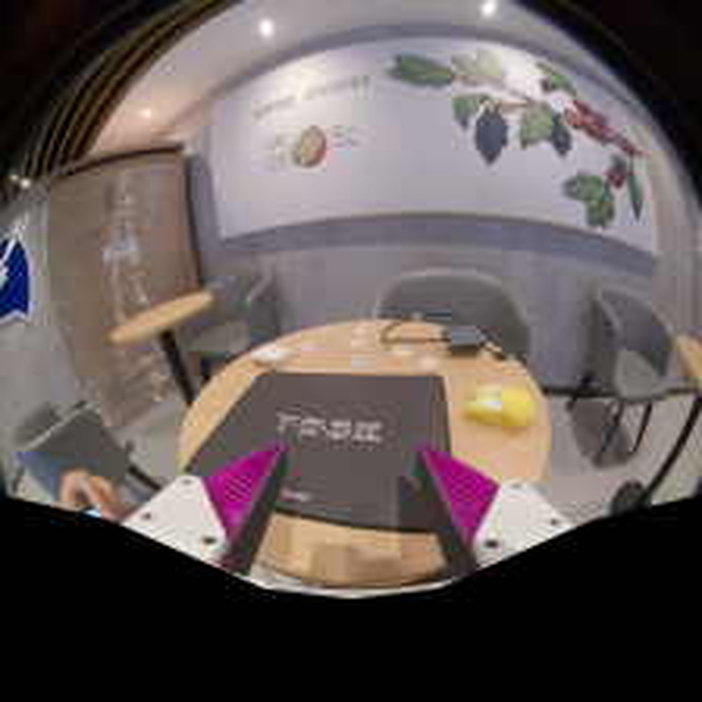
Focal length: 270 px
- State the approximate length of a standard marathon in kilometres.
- About 42 kilometres
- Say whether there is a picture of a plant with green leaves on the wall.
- Yes, there is.
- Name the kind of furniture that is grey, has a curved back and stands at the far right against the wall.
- A chair
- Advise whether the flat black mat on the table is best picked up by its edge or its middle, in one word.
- Edge
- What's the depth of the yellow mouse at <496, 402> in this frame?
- Around 29.6 centimetres.
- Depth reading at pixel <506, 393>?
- Around 29.7 centimetres.
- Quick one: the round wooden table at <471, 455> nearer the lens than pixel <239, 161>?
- Yes.
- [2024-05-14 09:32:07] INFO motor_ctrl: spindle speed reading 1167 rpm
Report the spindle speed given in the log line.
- 1167 rpm
